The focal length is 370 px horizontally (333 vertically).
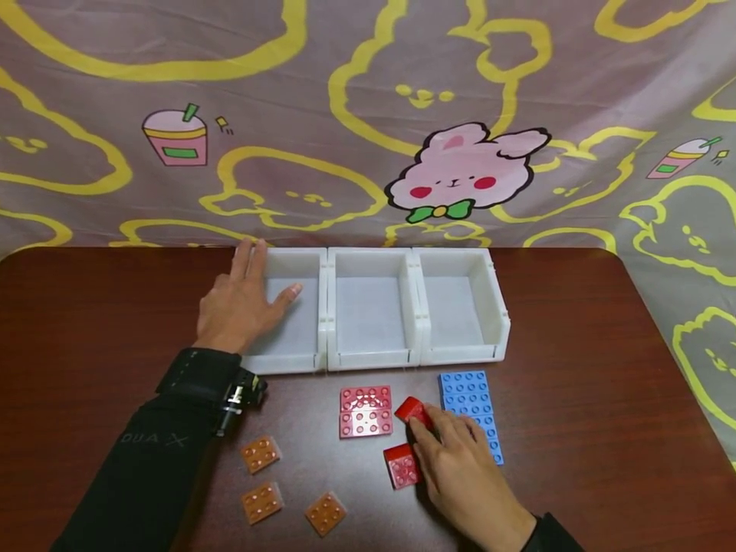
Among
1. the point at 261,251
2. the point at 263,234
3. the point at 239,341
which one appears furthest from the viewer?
the point at 263,234

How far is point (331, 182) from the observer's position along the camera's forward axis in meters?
0.465

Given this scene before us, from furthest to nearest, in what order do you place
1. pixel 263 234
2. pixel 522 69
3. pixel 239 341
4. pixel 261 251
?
pixel 263 234
pixel 261 251
pixel 239 341
pixel 522 69

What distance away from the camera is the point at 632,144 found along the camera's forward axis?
40.0 cm

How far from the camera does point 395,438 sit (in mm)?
460

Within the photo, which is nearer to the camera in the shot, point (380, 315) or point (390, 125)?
point (390, 125)

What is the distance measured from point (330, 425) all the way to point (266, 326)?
16.0 centimetres

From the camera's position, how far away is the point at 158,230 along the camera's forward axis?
22.23 inches

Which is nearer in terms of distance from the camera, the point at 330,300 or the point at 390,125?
the point at 390,125

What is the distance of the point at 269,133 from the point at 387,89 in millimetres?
134

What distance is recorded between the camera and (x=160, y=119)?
370 mm

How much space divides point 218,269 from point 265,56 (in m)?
0.422

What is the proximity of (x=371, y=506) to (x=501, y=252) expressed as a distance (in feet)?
1.627

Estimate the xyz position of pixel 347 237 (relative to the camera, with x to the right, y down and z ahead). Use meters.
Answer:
(-0.032, -0.069, 0.603)

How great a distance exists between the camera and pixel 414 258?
0.526 metres

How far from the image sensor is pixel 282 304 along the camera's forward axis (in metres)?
0.476

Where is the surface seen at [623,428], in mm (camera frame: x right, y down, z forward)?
(358, 237, 476)

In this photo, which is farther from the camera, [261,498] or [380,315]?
[380,315]

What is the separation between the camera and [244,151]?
0.416 metres

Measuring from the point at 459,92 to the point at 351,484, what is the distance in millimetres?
484

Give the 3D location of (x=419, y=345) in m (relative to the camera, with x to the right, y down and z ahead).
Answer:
(0.067, 0.100, 0.472)

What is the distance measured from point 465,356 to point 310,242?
12.40 inches

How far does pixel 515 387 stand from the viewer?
0.504 meters
